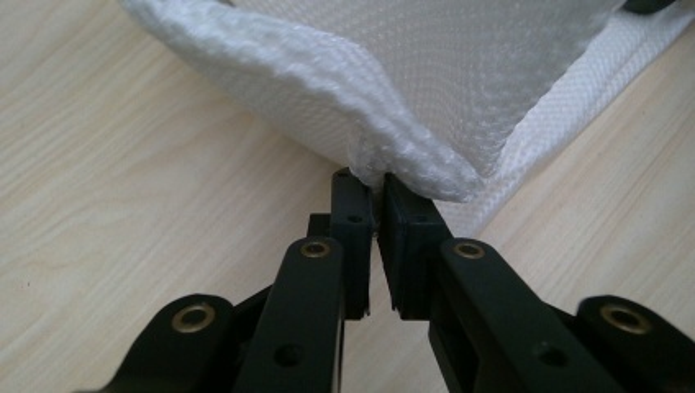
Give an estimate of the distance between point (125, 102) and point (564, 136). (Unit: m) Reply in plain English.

Roughly 0.222 m.

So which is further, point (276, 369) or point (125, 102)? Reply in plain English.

Point (125, 102) is the farther one.

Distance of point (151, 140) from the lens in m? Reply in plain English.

0.177 m, roughly.

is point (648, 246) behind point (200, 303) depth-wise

yep

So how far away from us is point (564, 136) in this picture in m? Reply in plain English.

It's roughly 0.172 m from the lens.

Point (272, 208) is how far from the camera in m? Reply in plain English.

Maybe 0.166 m.

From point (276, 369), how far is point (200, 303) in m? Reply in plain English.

Just about 0.023 m.

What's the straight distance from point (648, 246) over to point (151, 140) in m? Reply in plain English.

I'd say 0.240 m.

